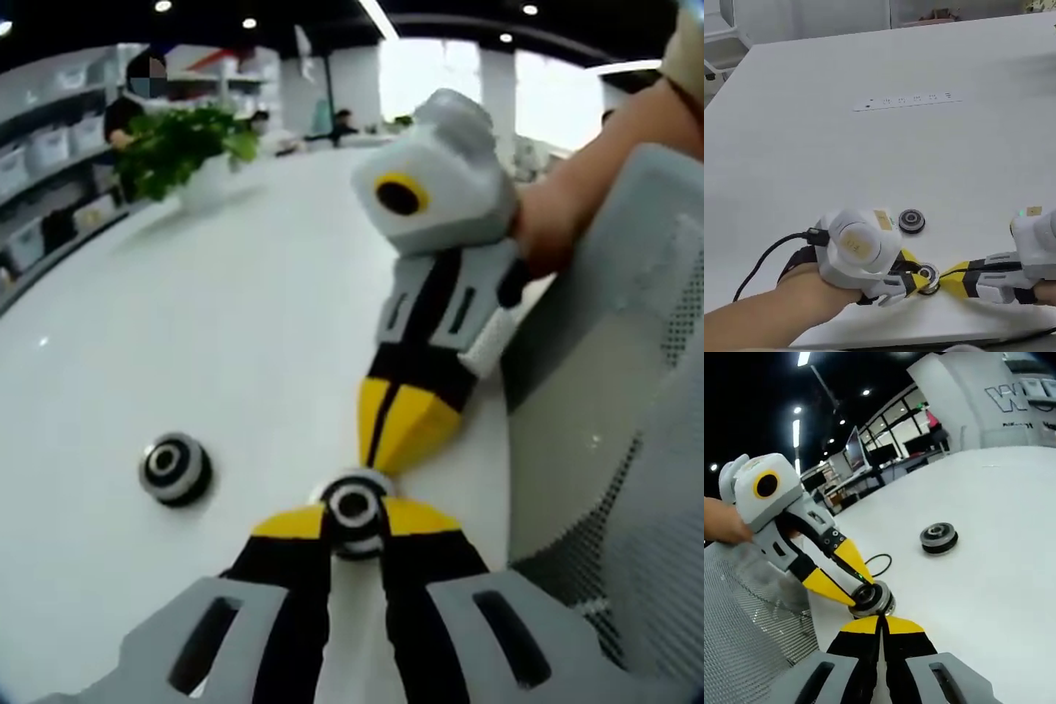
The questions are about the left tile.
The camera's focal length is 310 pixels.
**Which lies at the greater depth: the green plant at x=186, y=145 or the metal wheel at x=353, y=503? Answer in JSON.**
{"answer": "green plant"}

**Which lies at the greater depth: the point at x=537, y=309 or the point at x=112, y=350? Answer in JSON.**
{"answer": "point at x=112, y=350"}

**Which lies at the greater depth: the point at x=326, y=208 or the point at x=356, y=245? Answer in JSON.**
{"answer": "point at x=326, y=208"}

